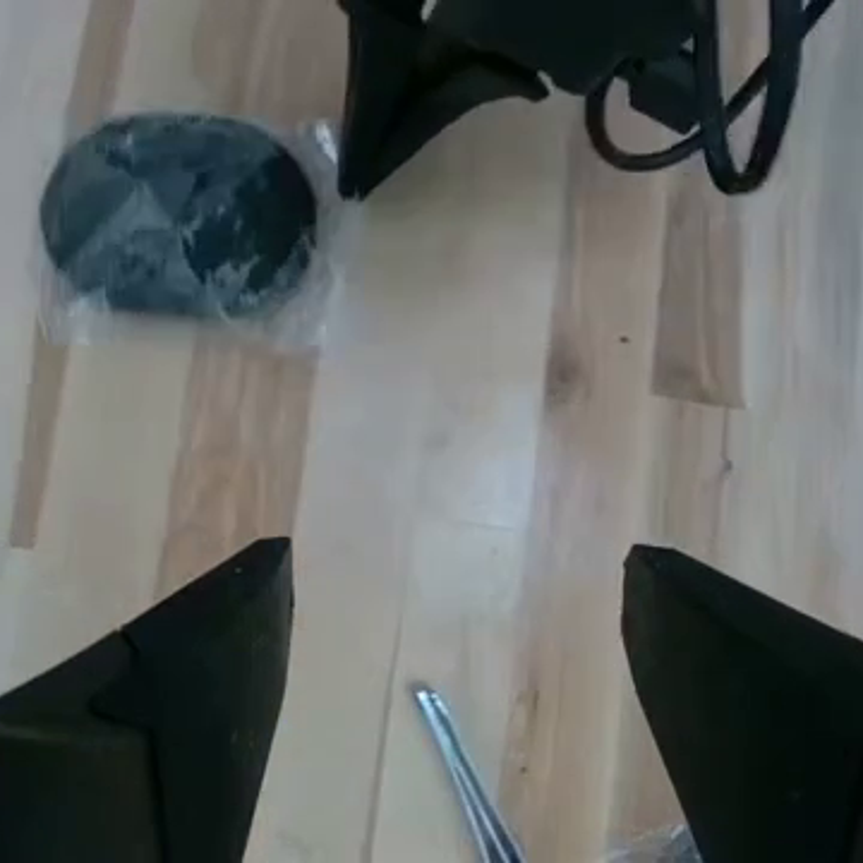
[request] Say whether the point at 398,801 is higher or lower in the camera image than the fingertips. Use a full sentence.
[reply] In the camera image, the point at 398,801 appears lower than the fingertips.
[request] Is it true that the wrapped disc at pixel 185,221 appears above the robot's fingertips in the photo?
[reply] Yes.
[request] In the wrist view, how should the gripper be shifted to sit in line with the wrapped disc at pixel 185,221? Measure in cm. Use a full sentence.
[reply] Centering the claw on the wrapped disc at pixel 185,221 means moving it 8.3 centimetres left and 3.0 centimetres up.
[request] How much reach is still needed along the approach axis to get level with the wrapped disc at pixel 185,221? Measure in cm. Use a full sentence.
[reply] Along where the gripper points, the separation between its tips and the wrapped disc at pixel 185,221 is 18.8 centimetres.
